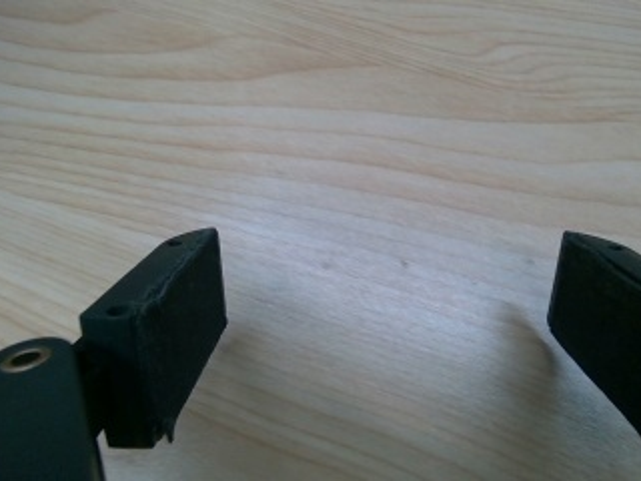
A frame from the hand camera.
How far away from the viewer does the spot at x=315, y=111 sit? (in centimetres)
14.4cm
Which has the larger depth value, the spot at x=245, y=367 or the spot at x=313, y=183?
The spot at x=313, y=183
How far apart, point to point, are the spot at x=351, y=371 and the spot at x=55, y=315? (in centimetres)
7.7cm
Compute the norm of the vector from the spot at x=313, y=183 to the spot at x=307, y=223. (in centimetres)
1.4cm
Between the spot at x=533, y=351 and the spot at x=245, y=367, what's the distance? (in centimetres)
6.9cm
